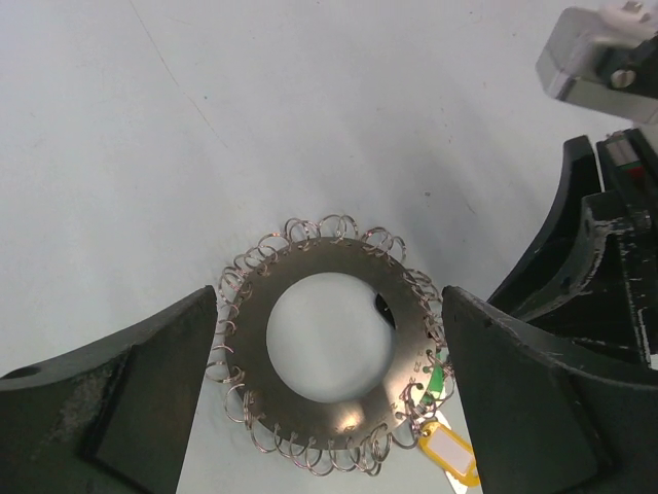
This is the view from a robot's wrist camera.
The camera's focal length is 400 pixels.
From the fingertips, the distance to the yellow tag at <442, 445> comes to 7 inches.
